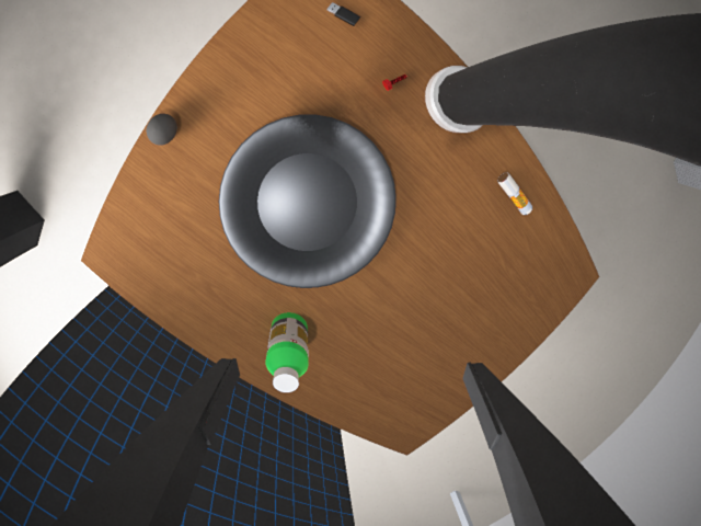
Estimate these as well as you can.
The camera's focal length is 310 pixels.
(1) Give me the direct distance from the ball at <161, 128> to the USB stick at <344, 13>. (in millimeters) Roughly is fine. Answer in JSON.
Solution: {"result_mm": 258}
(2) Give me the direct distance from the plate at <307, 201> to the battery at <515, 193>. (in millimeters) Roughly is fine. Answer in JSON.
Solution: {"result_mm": 290}
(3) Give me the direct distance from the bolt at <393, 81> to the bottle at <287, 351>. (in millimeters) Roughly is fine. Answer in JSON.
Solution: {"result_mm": 353}
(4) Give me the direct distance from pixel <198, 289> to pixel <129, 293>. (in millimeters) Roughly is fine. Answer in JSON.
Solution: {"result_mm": 124}
